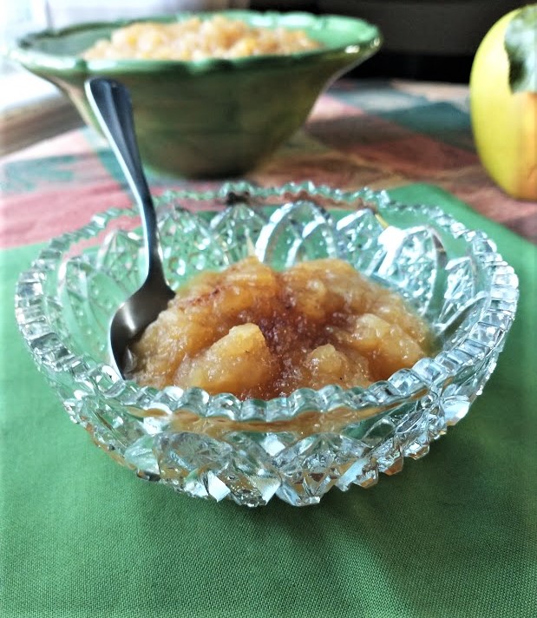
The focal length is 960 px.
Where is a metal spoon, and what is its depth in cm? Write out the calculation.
Position in the image: (132, 168)
Opposite edges: (116, 82), (127, 374)
Size in the image = sqrt((127 - 116)^2 + (374 - 82)^2) = 292 px
Real size: about 10.2 cm
Depth = focal length * real size / size in the image = 960 * 10.2 / 292 = 33.5 cm
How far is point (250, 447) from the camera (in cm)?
23.6
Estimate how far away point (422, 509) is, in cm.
25.6
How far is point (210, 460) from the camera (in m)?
0.241
